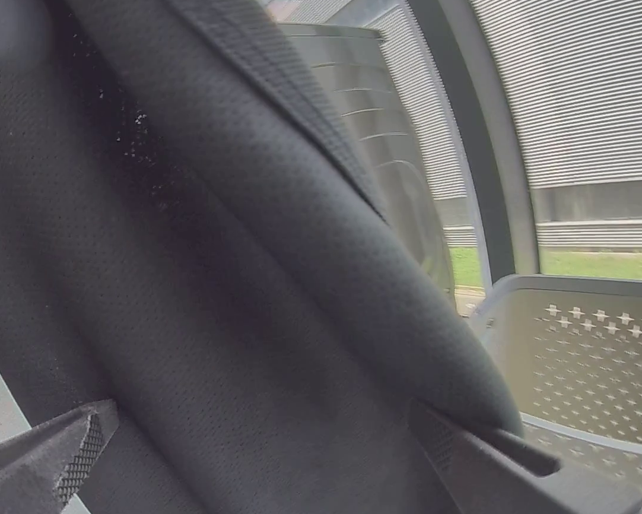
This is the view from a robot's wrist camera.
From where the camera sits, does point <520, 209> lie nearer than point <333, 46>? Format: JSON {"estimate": false}
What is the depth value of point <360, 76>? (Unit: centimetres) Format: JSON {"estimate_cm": 48.5}
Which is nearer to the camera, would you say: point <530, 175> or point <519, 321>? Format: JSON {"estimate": "point <519, 321>"}
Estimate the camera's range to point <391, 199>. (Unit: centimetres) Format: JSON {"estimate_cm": 53.0}
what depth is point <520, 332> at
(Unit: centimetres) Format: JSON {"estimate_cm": 50.9}
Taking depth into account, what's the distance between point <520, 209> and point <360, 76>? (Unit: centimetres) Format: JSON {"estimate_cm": 39.7}
